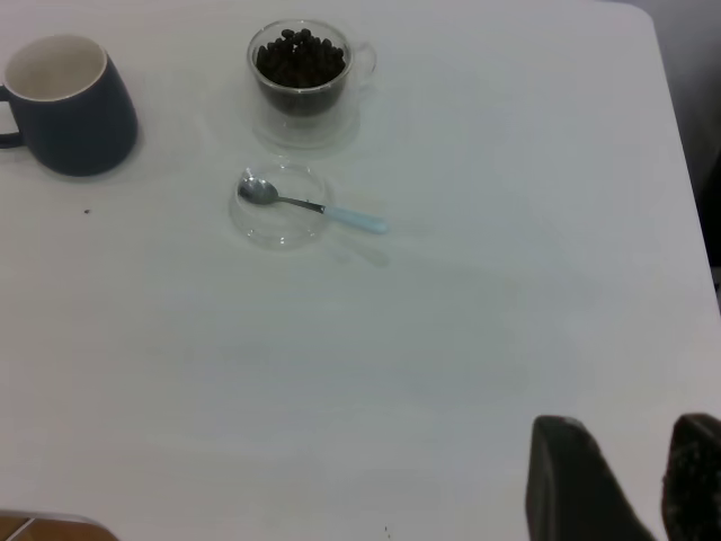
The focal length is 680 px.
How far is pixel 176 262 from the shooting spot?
1.781 feet

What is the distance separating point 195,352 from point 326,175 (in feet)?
0.63

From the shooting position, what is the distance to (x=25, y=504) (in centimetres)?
44.3

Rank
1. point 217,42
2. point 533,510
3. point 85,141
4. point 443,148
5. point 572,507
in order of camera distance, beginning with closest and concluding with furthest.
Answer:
point 572,507 → point 533,510 → point 85,141 → point 443,148 → point 217,42

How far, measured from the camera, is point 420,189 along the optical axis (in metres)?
0.59

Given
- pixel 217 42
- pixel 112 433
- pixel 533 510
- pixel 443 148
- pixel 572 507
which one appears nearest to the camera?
pixel 572 507

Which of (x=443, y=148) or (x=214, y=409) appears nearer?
(x=214, y=409)

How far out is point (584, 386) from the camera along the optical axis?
49.6 cm

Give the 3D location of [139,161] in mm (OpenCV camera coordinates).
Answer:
(-186, -100, 596)

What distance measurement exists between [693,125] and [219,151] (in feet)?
2.25

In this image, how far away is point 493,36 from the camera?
0.69 metres

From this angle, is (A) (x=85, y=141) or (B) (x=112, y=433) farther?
(A) (x=85, y=141)

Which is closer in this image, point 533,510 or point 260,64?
point 533,510

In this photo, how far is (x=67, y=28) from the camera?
68.5 centimetres

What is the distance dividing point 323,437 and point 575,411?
0.582ft

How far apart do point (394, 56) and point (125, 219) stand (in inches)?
11.94

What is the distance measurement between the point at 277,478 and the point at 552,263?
272 millimetres

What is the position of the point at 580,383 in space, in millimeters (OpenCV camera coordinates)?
(163, 77, 497)

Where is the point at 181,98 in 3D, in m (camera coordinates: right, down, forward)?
(-0.159, -0.165, 0.637)

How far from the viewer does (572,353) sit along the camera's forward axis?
0.51 metres

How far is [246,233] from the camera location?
55.9 cm

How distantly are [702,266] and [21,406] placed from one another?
522 millimetres

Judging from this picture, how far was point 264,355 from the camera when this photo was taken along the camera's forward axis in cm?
50.2
